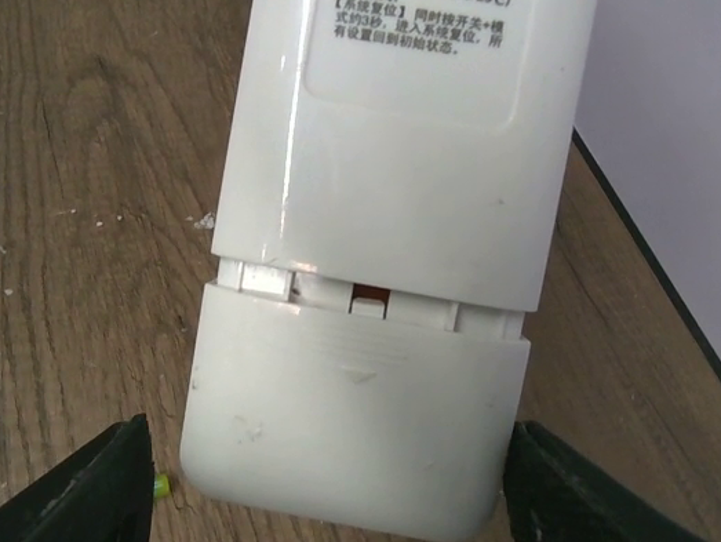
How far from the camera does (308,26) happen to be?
0.269 feet

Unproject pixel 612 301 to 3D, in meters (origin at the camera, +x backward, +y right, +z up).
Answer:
(-0.444, 0.206, -0.025)

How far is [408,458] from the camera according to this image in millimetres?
86

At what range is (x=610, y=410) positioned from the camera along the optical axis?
387 millimetres

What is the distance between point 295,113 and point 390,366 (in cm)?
4.2

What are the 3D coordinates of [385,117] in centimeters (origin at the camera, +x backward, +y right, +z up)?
(-8.3, 0.4, 2.4)

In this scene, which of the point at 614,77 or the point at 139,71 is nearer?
the point at 139,71

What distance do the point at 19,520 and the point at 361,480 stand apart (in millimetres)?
47

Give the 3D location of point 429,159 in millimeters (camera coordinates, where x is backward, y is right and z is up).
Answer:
(-83, 11, 17)

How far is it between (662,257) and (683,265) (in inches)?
0.83

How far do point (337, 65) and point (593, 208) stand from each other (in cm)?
46.6

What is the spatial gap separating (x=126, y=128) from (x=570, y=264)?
353 mm

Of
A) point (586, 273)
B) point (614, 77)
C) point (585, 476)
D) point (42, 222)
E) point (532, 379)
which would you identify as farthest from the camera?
point (614, 77)

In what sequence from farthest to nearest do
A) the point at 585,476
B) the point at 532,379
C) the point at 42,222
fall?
the point at 532,379
the point at 42,222
the point at 585,476

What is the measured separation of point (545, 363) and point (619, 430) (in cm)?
6.8

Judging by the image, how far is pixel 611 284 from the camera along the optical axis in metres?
0.453

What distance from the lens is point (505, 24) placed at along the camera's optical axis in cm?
8.2

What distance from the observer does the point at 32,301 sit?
27.8 centimetres

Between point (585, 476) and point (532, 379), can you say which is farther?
point (532, 379)

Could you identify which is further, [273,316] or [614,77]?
[614,77]

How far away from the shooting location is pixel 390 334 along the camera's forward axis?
0.085 m

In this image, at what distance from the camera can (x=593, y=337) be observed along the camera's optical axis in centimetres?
41.6

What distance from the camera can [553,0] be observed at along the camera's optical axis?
0.270 feet
